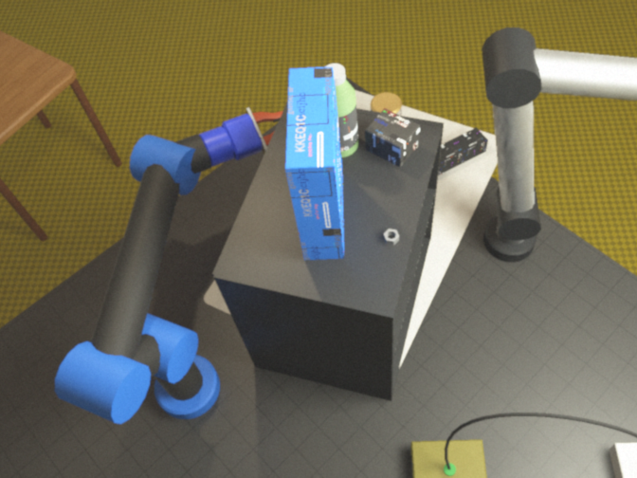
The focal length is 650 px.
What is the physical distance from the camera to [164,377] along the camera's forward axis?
98.5cm

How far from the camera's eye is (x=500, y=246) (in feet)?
4.086

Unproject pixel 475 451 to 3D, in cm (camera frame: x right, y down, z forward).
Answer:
(25.4, 34.5, 104.6)

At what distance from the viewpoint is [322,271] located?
899 millimetres

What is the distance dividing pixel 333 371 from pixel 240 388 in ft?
0.625

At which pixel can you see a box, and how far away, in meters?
[315,162], 0.739 meters

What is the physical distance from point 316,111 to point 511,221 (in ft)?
1.728

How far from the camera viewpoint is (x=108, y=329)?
919 mm

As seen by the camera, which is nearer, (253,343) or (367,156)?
(367,156)

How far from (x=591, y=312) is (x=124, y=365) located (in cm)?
82.9

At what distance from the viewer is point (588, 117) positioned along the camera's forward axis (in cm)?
239.8

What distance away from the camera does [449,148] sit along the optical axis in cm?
137.6

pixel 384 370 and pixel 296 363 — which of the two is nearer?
pixel 384 370

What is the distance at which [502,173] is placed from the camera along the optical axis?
1077mm

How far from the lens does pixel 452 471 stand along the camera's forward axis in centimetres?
102.8

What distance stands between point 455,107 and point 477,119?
0.098 metres

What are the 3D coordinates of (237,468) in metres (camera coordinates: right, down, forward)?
(-0.136, 0.385, 1.103)
